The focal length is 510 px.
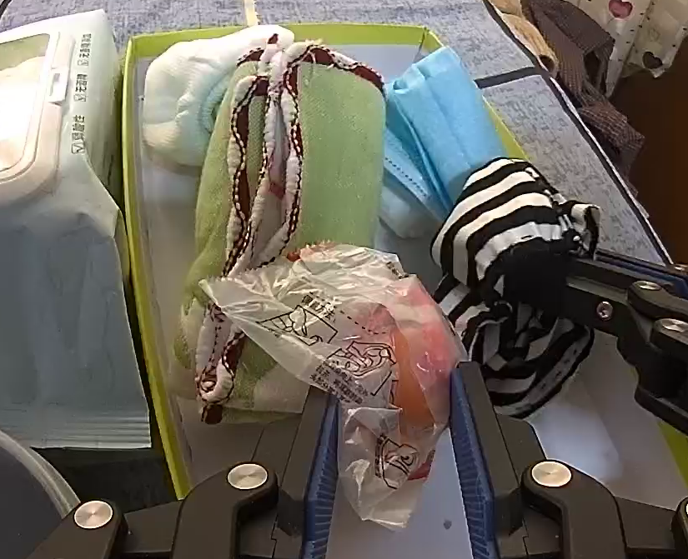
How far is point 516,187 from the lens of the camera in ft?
0.496

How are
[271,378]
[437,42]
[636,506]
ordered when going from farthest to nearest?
[437,42]
[271,378]
[636,506]

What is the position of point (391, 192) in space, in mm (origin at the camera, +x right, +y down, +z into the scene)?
(17, -31, 183)

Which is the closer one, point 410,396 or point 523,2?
point 410,396

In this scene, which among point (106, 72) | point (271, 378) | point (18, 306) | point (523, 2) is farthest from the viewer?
point (523, 2)

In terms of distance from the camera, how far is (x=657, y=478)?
0.149m

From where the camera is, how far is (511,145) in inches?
8.04

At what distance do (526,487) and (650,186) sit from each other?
101.9 cm

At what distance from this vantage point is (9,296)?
0.105 meters

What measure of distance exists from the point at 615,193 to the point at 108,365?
23.7 centimetres

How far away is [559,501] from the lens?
70 mm

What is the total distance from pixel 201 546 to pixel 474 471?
4.7 centimetres

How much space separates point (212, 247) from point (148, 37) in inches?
4.93

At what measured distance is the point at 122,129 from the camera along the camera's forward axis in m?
0.169

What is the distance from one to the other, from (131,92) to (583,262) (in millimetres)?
179

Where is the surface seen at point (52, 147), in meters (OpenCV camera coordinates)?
(-0.076, -0.032, 0.113)

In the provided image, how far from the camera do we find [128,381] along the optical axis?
0.391 feet

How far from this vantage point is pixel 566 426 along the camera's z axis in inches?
6.66

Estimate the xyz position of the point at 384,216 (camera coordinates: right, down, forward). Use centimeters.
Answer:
(1.5, -2.3, 18.6)

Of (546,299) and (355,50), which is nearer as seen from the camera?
(546,299)

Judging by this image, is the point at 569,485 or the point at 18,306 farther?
the point at 18,306

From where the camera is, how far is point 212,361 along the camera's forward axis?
0.129 metres

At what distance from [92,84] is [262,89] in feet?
0.191
